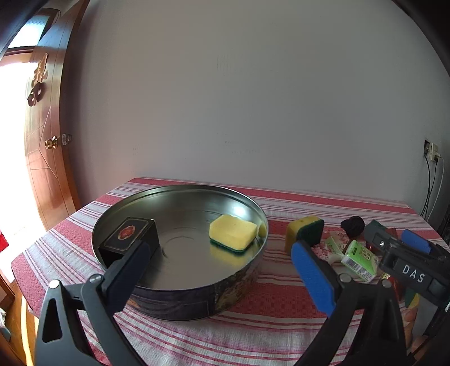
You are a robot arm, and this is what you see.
- Width of the yellow sponge please. No need to be exact.
- Probably around 0.07 m.
- The round metal tin or the black box, which one's closer?
- The round metal tin, I think.
- Please report the distance between the lens and the yellow sponge. No need to be exact.
- The camera is 0.24 m from the yellow sponge.
